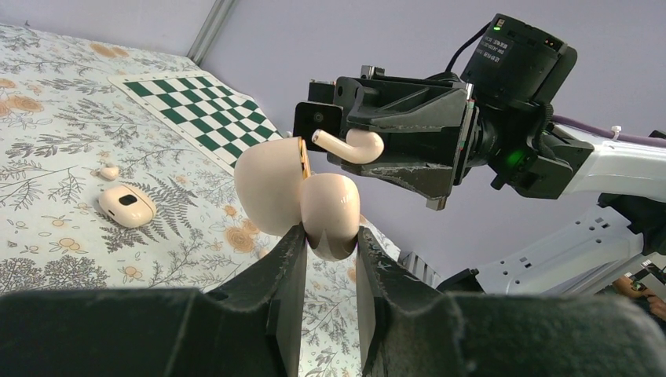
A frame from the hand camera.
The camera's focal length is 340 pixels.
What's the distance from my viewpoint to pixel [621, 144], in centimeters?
33.9 cm

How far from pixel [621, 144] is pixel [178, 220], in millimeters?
499 mm

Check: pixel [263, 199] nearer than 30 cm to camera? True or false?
true

